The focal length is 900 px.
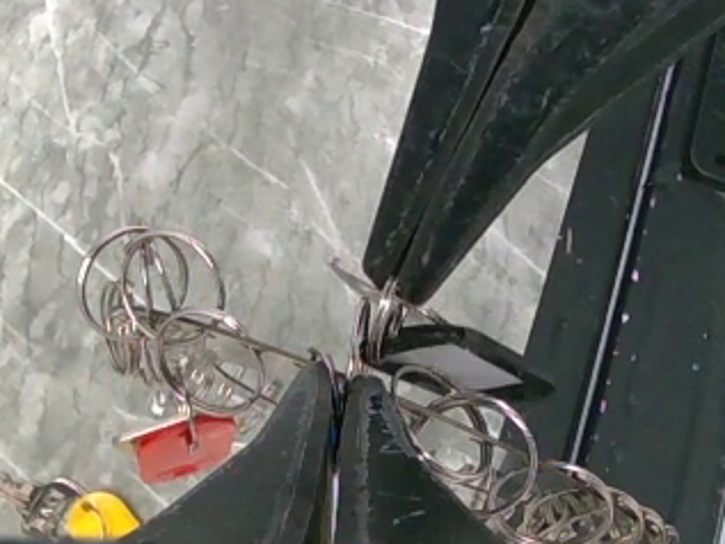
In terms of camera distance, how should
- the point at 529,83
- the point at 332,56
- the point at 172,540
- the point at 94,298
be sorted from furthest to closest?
the point at 332,56, the point at 94,298, the point at 529,83, the point at 172,540

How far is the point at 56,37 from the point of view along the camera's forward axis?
39.6 cm

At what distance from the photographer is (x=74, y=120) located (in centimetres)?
38.6

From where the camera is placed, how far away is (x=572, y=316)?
0.388 metres

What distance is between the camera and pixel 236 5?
41.3 cm

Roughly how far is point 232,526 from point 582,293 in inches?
12.86

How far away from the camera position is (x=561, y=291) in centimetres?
39.1

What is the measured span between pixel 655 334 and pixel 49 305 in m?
0.255

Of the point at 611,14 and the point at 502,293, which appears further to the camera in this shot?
the point at 502,293

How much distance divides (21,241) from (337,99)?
14.8 cm

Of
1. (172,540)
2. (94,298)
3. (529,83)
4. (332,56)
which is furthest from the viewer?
(332,56)

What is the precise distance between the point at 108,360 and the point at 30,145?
0.099 metres

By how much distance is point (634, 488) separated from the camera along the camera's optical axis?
0.366 m

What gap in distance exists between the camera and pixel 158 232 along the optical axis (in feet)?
1.213

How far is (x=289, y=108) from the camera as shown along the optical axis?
400 mm

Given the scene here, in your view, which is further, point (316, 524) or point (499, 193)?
point (499, 193)

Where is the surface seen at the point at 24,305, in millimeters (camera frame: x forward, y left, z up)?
(359, 135, -13)

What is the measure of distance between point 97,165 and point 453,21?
29.9 centimetres

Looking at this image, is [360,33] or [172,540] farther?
[360,33]

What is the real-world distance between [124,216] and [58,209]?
0.089ft

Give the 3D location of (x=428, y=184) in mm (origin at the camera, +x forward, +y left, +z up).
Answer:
(122, -9, 12)

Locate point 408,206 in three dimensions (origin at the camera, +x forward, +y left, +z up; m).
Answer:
(0.125, -0.006, 0.009)

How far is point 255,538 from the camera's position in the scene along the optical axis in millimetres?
81
